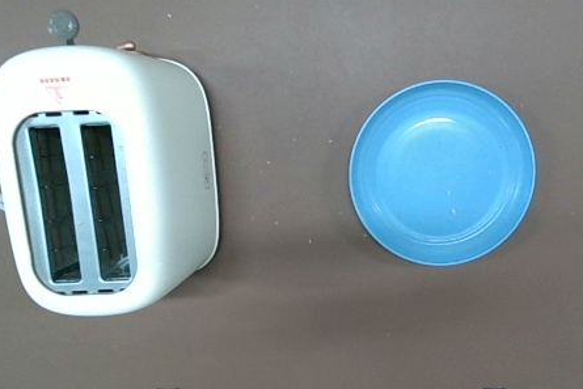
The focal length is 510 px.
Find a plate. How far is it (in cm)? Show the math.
Position in the image: (442, 159)
Endpoints: (349, 172), (535, 172)
Apparent size = 535 − 349 = 186 px
Physical size ≈ 19.8 cm
Distance from the camera = focal length × physical size ÷ apparent size = 510 × 19.8 ÷ 186 = 54.3 cm
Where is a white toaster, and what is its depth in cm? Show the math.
Position in the image: (104, 130)
Endpoints: (92, 46), (122, 311)
Apparent size = √((122 − 92)² + (311 − 46)²) = 267 px
Physical size ≈ 21.3 cm
Distance from the camera = focal length × physical size ÷ apparent size = 510 × 21.3 ÷ 267 = 40.7 cm
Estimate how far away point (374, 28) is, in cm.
53.5
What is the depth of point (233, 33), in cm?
53.6
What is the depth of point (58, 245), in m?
0.422
